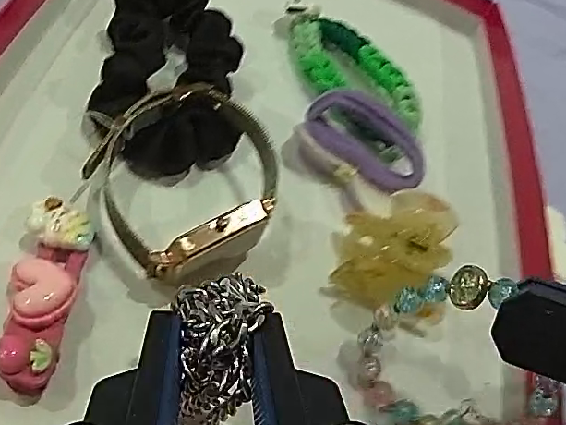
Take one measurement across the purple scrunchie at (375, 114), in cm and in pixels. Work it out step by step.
Actual span ~ 2.6 cm
Opposite edges: (351, 165), (388, 106)
Span in pixels = sqrt((388 - 351)**2 + (165 - 106)**2) = 70 px
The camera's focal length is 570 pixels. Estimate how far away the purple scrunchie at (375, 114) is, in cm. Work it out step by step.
Distance from the camera = focal length * actual span / span in pixels = 570 * 2.6 / 70 = 21.2 cm
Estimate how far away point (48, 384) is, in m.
0.143
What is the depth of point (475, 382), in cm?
17.2
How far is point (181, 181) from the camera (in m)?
0.194
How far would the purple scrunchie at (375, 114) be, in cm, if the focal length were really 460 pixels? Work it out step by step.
Distance from the camera = focal length * actual span / span in pixels = 460 * 2.6 / 70 = 17.1 cm
